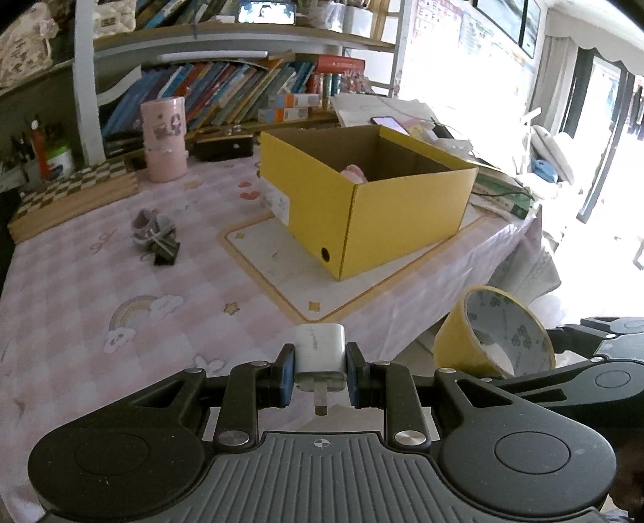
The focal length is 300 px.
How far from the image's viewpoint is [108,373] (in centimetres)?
21.6

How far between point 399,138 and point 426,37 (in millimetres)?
1328

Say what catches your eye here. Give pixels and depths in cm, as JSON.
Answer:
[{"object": "open yellow cardboard box", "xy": [403, 201], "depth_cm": 31.5}, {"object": "pink cylindrical canister", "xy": [162, 136], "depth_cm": 45.9}, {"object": "chessboard box", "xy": [73, 193], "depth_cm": 38.3}, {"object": "pink checked cloth", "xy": [101, 282], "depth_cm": 30.0}, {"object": "white plug charger", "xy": [320, 354], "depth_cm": 13.4}]

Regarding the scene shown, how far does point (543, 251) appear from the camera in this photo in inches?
30.73

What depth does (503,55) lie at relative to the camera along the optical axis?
65.17 inches

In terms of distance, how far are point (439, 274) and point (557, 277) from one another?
745 mm

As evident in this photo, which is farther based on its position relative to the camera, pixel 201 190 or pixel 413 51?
pixel 413 51

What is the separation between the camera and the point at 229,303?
30.0 centimetres

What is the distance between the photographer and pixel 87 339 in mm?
237

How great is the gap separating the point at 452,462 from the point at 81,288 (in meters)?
0.407

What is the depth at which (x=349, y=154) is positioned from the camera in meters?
0.500

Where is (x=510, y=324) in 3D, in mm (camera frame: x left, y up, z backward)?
(-146, -37, -201)

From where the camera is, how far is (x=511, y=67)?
1.844 metres

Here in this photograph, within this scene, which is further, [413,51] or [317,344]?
[413,51]

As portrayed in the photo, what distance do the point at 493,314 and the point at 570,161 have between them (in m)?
3.317

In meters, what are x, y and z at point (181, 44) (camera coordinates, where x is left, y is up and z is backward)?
(0.386, 0.632, -0.562)

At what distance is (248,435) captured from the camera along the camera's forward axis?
6.1 cm

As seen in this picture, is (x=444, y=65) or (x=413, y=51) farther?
(x=444, y=65)
